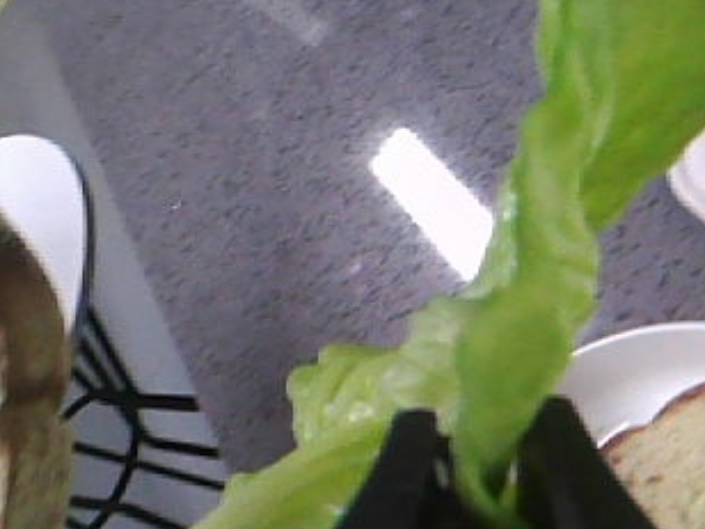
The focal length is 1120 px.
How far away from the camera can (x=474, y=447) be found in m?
0.10

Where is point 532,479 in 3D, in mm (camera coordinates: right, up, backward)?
(15, -18, -97)

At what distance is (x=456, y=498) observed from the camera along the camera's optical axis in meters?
0.10

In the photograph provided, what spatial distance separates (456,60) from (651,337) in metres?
0.19

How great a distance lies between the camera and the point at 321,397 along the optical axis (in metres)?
0.15

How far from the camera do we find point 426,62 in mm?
483

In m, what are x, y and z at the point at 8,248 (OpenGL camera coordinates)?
(-0.069, 0.004, -0.237)

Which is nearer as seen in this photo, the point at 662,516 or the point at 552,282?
the point at 552,282

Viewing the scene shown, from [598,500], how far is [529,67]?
0.36 meters

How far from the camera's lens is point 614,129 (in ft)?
0.39

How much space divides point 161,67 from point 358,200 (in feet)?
0.77

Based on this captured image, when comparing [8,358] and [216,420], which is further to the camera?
[216,420]

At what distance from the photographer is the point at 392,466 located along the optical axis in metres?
0.10

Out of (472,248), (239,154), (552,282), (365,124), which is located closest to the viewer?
(552,282)

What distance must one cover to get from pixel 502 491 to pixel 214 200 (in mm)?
472

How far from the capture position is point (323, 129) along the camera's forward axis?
0.52m

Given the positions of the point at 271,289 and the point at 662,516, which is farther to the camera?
the point at 271,289

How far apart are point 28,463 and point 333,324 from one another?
8.58 inches

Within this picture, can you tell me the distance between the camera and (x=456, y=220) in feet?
1.40

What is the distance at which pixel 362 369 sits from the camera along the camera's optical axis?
0.15 m

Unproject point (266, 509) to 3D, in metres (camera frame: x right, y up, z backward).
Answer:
(-0.009, -0.027, -0.131)

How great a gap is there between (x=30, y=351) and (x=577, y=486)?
6.61 inches

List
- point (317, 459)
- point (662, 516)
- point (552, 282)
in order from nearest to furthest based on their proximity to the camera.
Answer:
point (552, 282) → point (317, 459) → point (662, 516)
